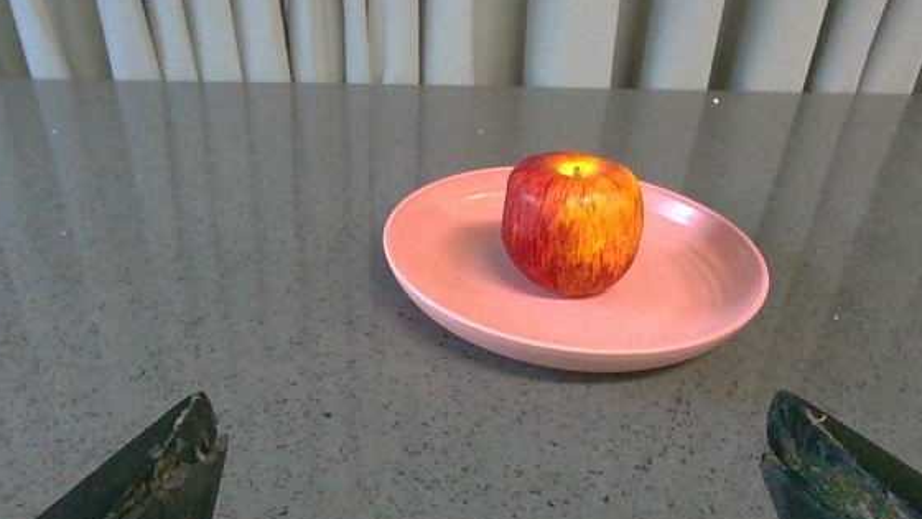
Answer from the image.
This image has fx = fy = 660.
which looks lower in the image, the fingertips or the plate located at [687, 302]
The fingertips.
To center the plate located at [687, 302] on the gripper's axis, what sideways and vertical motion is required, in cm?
Right by 12.5 cm; down by 11.2 cm.
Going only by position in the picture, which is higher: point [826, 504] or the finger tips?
The finger tips.
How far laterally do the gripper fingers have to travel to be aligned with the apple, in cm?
Right by 5.8 cm.
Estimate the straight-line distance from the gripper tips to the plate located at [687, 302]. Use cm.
26.0 cm.
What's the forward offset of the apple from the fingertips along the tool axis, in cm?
18.4 cm.
